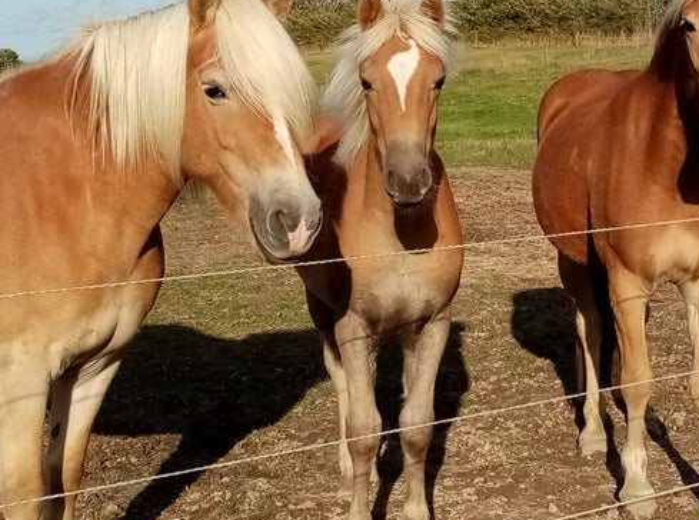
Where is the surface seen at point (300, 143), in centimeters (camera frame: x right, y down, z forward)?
(-16, -38, 318)

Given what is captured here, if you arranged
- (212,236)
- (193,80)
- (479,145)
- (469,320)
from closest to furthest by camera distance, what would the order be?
(193,80), (469,320), (212,236), (479,145)

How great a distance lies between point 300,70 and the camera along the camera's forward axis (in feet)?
10.3

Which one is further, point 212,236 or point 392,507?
point 212,236

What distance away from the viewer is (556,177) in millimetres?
5993

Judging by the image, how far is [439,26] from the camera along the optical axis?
407cm

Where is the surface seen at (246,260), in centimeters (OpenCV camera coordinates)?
(-119, 0, 1138)

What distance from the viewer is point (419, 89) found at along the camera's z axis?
3745mm

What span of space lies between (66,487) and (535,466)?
8.64 ft

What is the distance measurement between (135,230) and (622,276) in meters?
2.45

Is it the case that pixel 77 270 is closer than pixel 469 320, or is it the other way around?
pixel 77 270

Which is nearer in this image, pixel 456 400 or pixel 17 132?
pixel 17 132

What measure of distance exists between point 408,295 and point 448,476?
1581 millimetres

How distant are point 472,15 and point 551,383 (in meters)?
34.9

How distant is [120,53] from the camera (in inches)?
128

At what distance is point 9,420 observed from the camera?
10.8ft

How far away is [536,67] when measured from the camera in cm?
3108

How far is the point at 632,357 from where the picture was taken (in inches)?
189

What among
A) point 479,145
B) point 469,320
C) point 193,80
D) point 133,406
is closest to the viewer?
point 193,80

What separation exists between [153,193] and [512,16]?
37821 mm

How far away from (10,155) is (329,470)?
267 centimetres

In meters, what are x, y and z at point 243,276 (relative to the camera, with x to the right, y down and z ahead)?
(-1.11, 0.17, 10.36)

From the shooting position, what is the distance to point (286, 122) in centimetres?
309
